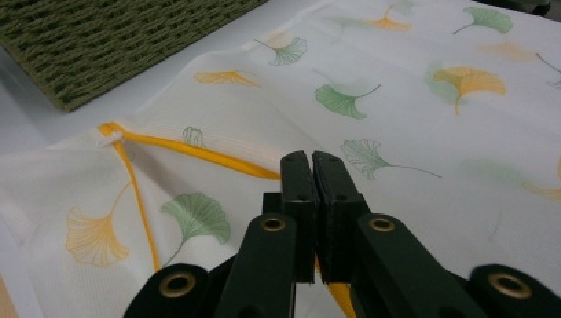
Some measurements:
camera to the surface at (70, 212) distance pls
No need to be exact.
Approximately 0.21 metres.

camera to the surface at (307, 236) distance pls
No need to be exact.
Approximately 0.08 metres.

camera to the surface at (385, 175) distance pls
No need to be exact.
Approximately 0.20 metres.

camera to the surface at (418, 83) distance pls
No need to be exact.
Approximately 0.26 metres.

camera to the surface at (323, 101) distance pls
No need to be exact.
Approximately 0.25 metres.

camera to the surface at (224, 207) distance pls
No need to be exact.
Approximately 0.20 metres.

